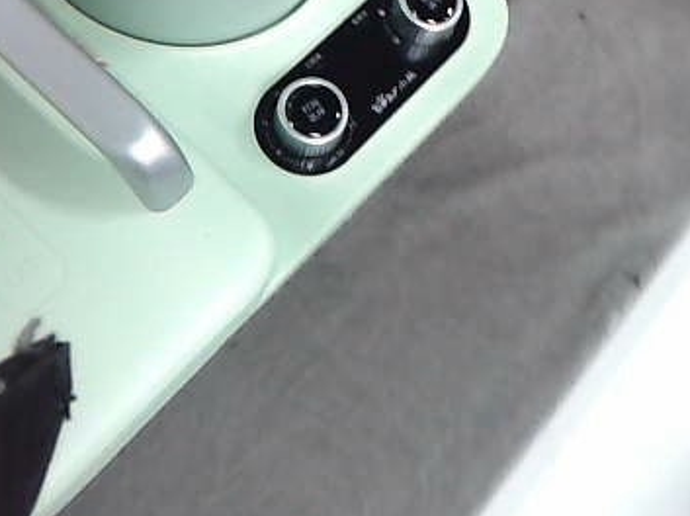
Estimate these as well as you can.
<question>Could you estimate how far the knob @ [311, 112] is from the camera? Measure in inches.</question>
<answer>approximately 15.8 in</answer>
<question>The knob @ [311, 112], left or right of the fingertips, and how much? Measure in inches.</question>
<answer>1.6 in left</answer>
